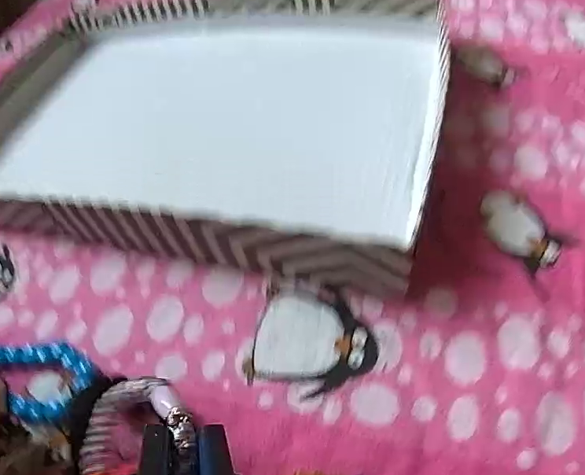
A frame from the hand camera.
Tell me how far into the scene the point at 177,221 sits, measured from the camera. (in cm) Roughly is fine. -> 20 centimeters.
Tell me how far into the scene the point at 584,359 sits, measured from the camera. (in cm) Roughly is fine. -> 17 centimeters.
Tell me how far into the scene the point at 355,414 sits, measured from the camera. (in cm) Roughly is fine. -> 17 centimeters.
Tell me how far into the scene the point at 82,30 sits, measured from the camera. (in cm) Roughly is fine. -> 40 centimeters.
